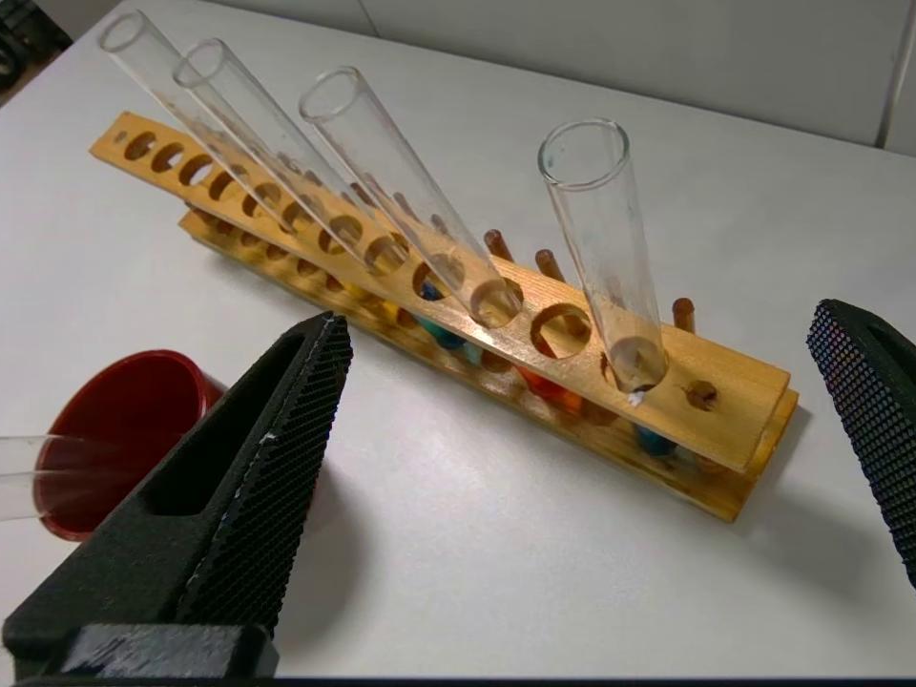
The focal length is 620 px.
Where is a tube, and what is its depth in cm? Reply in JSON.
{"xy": [343, 111], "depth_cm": 14.9}
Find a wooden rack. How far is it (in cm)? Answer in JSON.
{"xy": [720, 406], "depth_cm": 19.4}
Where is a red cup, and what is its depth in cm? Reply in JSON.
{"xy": [143, 402], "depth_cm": 28.4}
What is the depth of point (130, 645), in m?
0.06
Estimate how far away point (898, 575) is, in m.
0.23
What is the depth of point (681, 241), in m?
0.33
